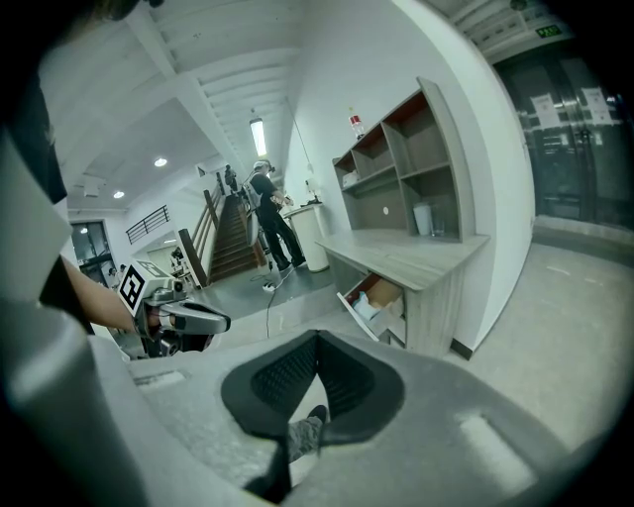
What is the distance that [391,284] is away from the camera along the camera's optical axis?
0.542 meters

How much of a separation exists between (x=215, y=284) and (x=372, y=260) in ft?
10.122

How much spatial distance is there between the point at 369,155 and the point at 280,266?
6.037 feet

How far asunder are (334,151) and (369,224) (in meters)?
0.779

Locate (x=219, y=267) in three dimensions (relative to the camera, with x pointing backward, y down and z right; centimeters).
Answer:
(-309.2, 30.1, -226.7)

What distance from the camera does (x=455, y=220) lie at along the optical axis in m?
0.500

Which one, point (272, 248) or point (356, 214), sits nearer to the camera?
point (356, 214)

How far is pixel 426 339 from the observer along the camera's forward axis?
44.9 cm

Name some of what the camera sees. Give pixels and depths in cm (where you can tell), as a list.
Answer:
- drawer [378, 297]: 53.9 cm
- person [267, 214]

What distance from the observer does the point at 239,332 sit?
48.40 inches

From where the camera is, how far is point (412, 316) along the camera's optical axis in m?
0.415

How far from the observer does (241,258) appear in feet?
10.348

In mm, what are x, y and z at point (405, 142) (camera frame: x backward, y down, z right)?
(-558, -543, 423)

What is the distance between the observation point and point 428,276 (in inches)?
12.78

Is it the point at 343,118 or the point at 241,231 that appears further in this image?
the point at 241,231

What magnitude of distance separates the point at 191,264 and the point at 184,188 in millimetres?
2030

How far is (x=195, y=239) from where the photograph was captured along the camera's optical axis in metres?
2.938

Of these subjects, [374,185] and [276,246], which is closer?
[374,185]
